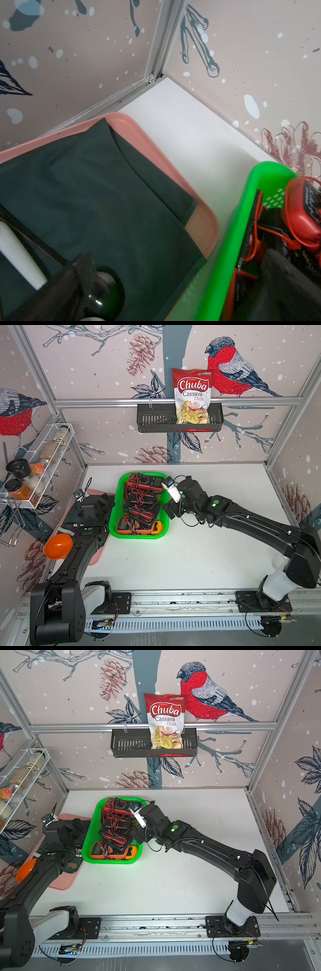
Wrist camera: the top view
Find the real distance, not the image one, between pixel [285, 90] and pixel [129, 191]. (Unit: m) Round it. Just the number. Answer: 0.40
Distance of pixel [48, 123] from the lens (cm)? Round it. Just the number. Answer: 34
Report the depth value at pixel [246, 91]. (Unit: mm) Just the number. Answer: 428
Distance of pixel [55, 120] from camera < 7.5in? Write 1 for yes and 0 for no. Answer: 0
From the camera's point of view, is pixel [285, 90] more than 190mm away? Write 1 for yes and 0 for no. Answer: 1
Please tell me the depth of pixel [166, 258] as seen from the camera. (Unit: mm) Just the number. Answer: 228
